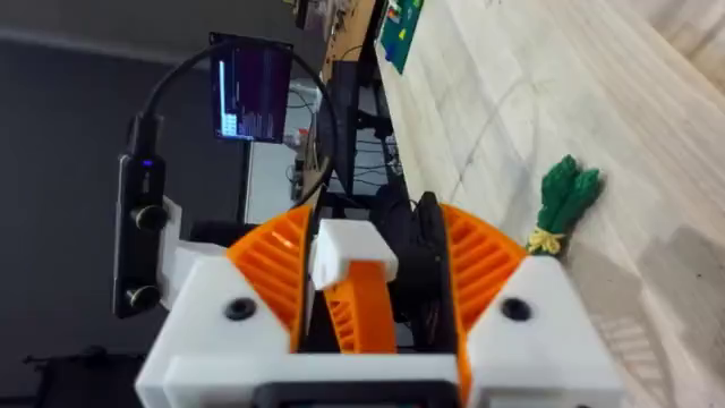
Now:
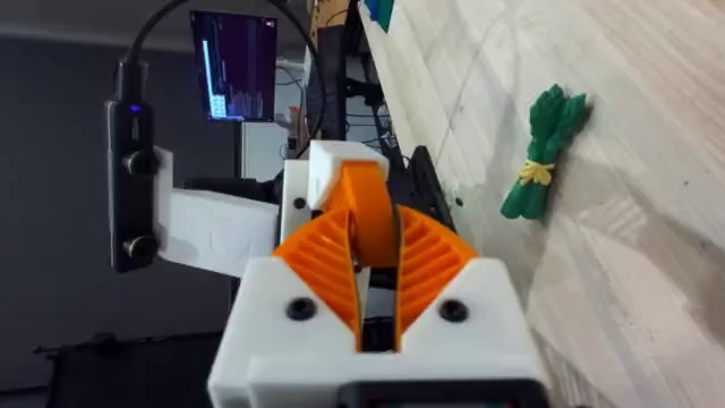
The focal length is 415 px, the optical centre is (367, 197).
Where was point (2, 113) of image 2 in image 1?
[17, 119]
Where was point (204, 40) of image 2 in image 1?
[221, 61]
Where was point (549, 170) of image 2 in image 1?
[559, 239]
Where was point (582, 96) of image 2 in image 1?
[595, 172]
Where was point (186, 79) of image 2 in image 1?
[199, 96]
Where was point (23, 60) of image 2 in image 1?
[43, 69]
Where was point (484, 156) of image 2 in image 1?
[493, 213]
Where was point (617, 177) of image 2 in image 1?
[629, 256]
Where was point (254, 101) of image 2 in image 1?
[265, 122]
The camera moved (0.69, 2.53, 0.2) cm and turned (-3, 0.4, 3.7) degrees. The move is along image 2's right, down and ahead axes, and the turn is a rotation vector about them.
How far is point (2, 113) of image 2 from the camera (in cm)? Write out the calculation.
In image 1: (17, 119)
Lens distortion: small
Corrected for the turn = (17, 119) rotated by (3, -0.4, -3.7) degrees = (3, 119)
Parallax in y = 119 - 113 = 6 px, too small to triangulate
Estimated depth ~ 201.9 cm
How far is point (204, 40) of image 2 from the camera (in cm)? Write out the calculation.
In image 1: (221, 61)
Lens distortion: small
Corrected for the turn = (221, 61) rotated by (3, -0.4, -3.7) degrees = (206, 46)
Parallax in y = 46 - 40 = 6 px, too small to triangulate
Estimated depth ~ 188.8 cm
